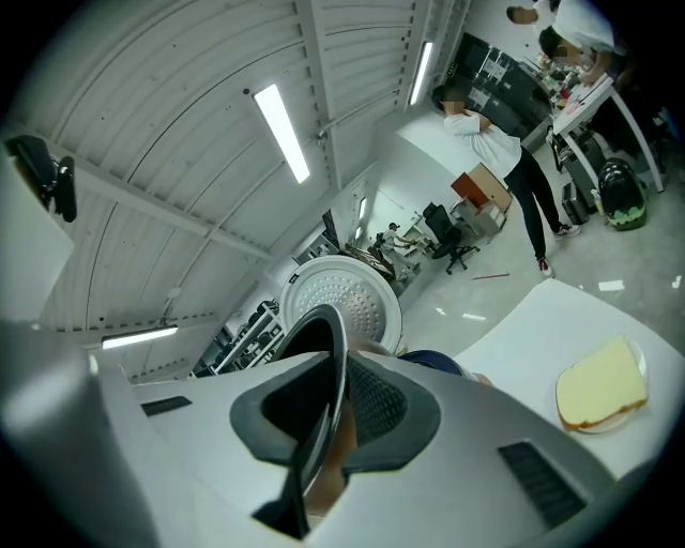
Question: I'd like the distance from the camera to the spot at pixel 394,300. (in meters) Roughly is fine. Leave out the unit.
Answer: 0.3

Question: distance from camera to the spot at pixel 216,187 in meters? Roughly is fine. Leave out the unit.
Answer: 1.4

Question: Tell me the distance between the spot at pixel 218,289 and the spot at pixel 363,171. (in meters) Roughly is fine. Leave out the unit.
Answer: 4.0

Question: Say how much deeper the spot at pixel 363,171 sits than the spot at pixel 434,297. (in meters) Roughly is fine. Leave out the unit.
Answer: 1.0

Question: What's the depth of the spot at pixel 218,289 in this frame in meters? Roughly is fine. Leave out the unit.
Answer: 2.7

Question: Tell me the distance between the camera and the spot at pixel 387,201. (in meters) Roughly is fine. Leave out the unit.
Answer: 4.3

